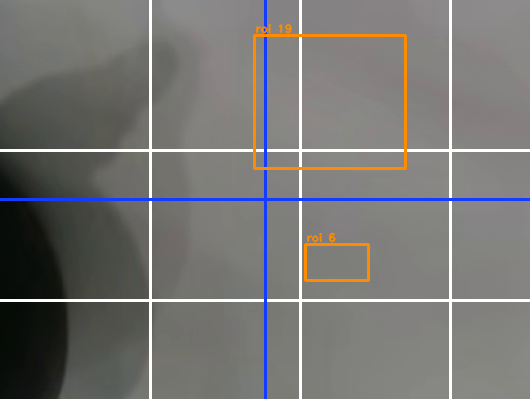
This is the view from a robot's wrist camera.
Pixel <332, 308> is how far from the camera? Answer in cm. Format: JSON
{"result_cm": 29.2}
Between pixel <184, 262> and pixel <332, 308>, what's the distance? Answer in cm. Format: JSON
{"result_cm": 4.8}
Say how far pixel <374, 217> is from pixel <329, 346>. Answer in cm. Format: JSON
{"result_cm": 4.5}
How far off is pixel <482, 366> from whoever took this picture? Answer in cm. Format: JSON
{"result_cm": 28.8}
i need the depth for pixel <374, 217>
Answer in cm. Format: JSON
{"result_cm": 28.0}
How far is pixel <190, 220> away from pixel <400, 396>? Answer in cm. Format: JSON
{"result_cm": 8.4}
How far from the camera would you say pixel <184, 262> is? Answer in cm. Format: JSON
{"result_cm": 29.7}
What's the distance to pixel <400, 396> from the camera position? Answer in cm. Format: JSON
{"result_cm": 29.7}
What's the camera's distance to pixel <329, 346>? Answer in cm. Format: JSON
{"result_cm": 29.6}
